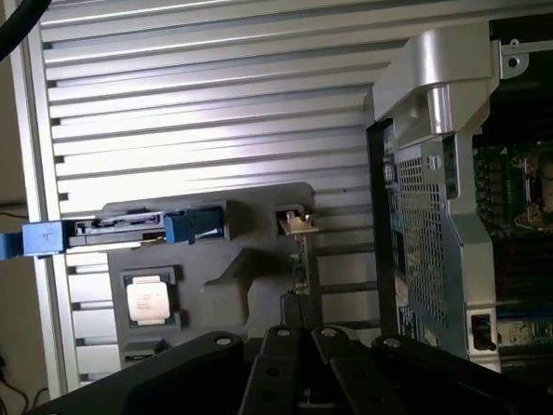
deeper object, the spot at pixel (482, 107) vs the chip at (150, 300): the chip at (150, 300)
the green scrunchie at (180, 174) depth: no green scrunchie in view
